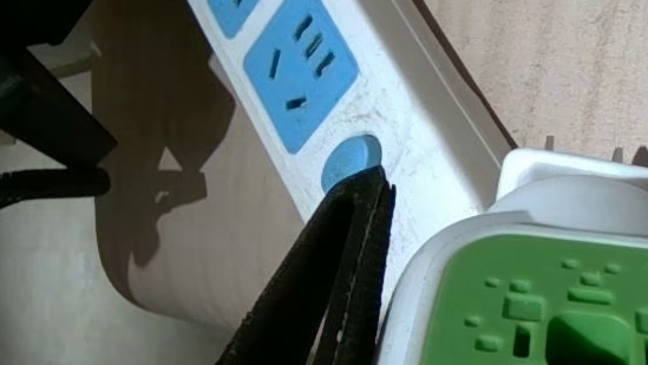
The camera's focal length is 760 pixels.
Tell me how far into the scene point (407, 58) sits, measured from the camera. -> around 192 mm
If you measured from the camera, would point (616, 194) or point (76, 249) be closer? -> point (616, 194)
Would point (277, 138) be more than 400 mm from the camera in this shot? -> nope
